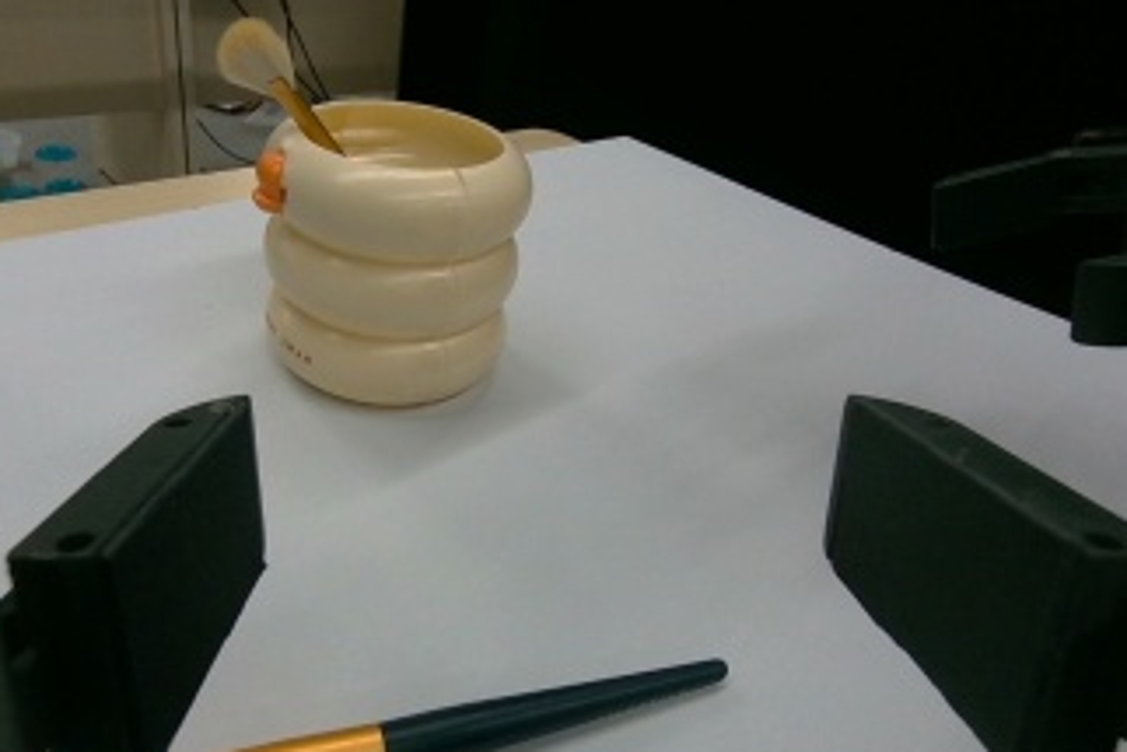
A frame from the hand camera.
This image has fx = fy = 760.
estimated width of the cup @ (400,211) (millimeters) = 94
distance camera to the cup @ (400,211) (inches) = 10.0
